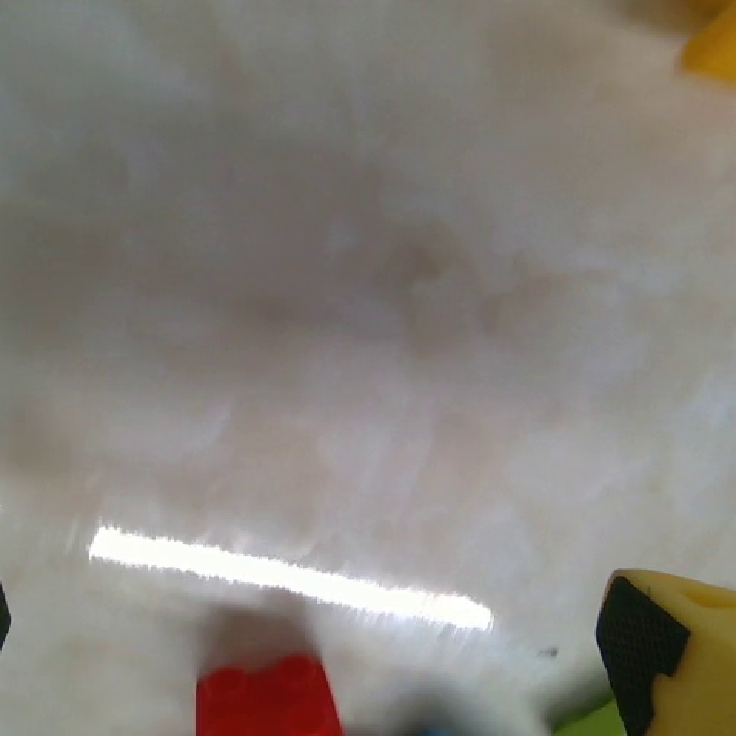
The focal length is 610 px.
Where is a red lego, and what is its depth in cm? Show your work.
Position in the image: (267, 701)
Opposite edges: (196, 695), (331, 695)
Apparent size = 331 − 196 = 135 px
True size ≈ 3.1 cm
Depth = focal length × true size ÷ apparent size = 610 × 3.1 ÷ 135 = 14.0 cm
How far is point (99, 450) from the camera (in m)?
0.130
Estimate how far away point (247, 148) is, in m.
0.122
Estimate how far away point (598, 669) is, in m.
0.163
